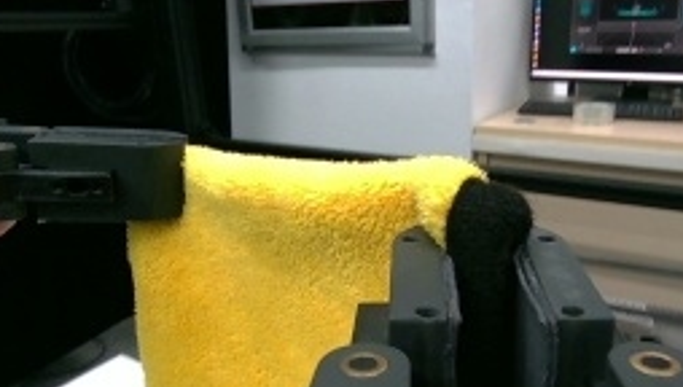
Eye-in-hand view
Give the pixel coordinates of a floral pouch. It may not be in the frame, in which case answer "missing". missing
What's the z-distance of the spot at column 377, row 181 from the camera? about 0.4 feet
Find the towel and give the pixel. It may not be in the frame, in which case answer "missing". column 256, row 262
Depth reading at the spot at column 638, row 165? about 4.1 feet
